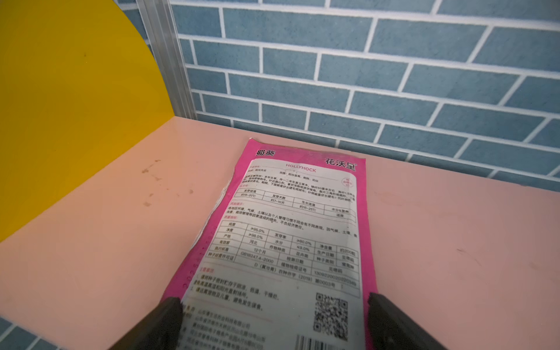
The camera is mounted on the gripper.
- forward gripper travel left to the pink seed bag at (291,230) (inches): 1.7
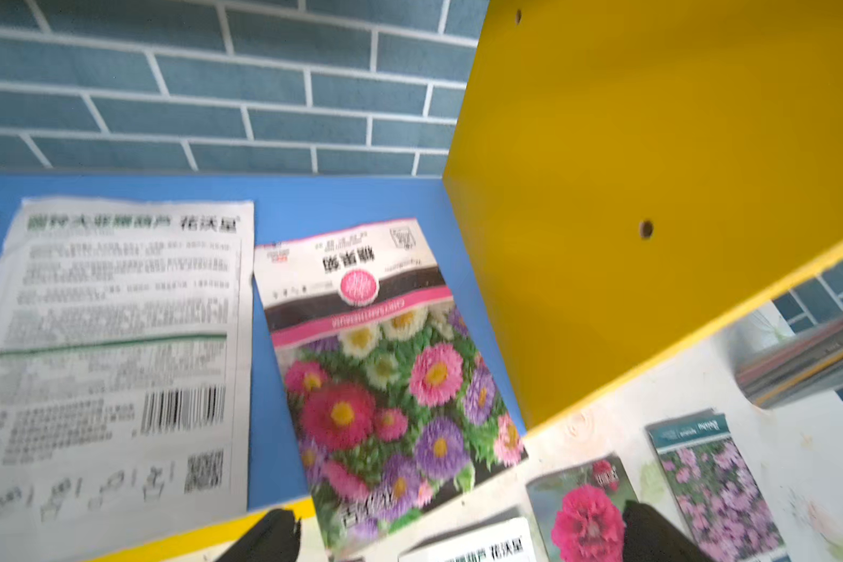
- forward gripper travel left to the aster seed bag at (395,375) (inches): 4.2
